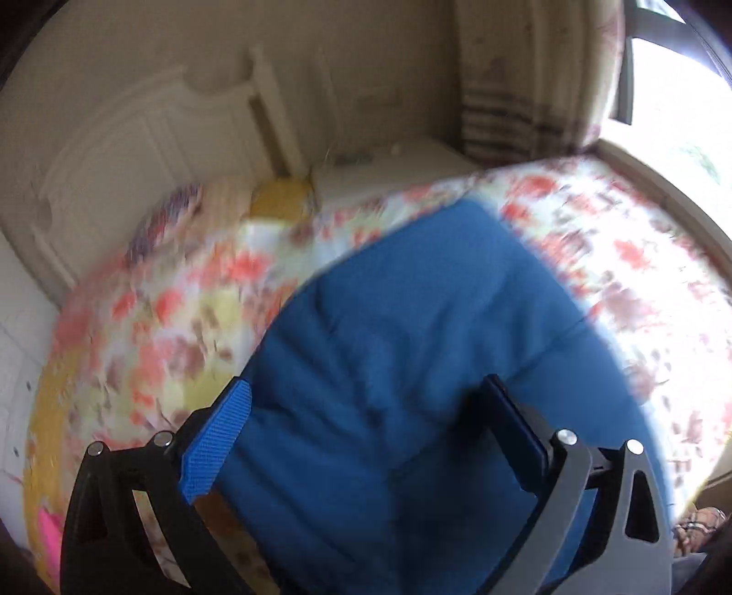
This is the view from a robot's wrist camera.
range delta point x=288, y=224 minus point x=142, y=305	0.146 m
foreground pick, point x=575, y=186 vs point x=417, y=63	point x=575, y=186
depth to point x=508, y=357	0.129 m
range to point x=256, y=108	0.789 m
